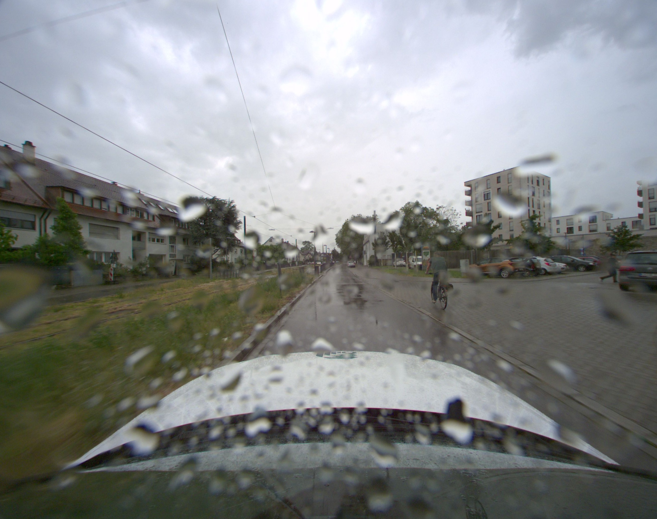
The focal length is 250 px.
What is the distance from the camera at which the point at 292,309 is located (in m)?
7.70

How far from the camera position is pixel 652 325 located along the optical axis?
4.98 metres

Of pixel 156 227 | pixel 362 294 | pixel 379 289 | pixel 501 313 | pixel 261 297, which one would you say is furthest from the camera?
pixel 156 227

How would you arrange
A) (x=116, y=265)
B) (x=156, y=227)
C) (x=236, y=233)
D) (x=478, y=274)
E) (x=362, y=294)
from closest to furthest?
(x=362, y=294) < (x=478, y=274) < (x=116, y=265) < (x=156, y=227) < (x=236, y=233)

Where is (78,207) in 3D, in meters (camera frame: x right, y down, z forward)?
(-24.68, -4.88, 23.84)

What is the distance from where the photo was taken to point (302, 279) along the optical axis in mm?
13349

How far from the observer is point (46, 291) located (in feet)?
53.3

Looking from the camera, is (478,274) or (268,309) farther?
(478,274)

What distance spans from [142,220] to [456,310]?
37.6 m

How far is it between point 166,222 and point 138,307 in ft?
109

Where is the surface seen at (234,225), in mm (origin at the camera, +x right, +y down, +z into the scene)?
(-16549, -5422, 41129)

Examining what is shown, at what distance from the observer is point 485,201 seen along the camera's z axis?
63.2 m

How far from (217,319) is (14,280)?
1946cm

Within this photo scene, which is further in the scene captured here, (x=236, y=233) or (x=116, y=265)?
(x=236, y=233)

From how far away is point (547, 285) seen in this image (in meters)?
11.9

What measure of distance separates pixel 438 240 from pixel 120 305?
49.8 m

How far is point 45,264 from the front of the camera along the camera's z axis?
17.5 meters

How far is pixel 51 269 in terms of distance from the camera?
17105mm

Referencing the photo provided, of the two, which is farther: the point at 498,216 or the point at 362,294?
the point at 498,216

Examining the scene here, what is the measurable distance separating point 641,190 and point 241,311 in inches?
3795

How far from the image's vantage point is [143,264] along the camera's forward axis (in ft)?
93.6

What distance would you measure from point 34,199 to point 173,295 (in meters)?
19.0

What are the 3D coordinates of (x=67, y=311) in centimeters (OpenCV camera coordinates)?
(-968, 190, 894)
